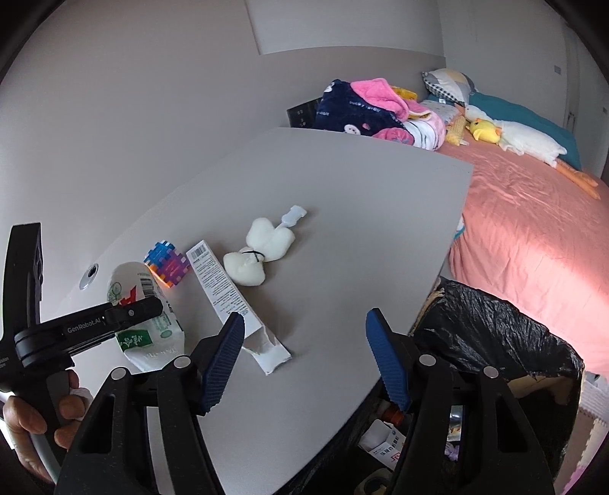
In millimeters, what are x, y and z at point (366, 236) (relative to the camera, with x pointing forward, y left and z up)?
(243, -66, 21)

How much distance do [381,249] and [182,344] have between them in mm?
212

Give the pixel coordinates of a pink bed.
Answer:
(533, 221)

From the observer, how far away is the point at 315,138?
455 millimetres

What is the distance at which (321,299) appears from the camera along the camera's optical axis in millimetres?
203

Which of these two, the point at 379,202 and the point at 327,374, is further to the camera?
the point at 379,202

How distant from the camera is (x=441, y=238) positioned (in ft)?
0.724

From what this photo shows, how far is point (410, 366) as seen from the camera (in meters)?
0.072

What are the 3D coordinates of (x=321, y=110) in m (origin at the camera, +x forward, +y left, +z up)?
(0.571, -0.046, 0.413)

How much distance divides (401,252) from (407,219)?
5.1 cm

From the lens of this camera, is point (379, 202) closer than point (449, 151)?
Yes

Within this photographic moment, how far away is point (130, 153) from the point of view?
32.1 cm

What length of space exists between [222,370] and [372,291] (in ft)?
0.493

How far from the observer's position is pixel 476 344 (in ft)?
0.912

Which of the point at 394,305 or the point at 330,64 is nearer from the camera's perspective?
the point at 394,305

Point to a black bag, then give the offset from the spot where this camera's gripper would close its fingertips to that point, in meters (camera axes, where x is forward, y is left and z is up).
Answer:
(495,335), offset (0.108, -0.272, -0.077)

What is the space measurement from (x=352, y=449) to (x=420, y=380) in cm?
28.6

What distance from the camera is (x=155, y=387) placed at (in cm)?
6.2

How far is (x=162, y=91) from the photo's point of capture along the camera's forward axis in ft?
1.002
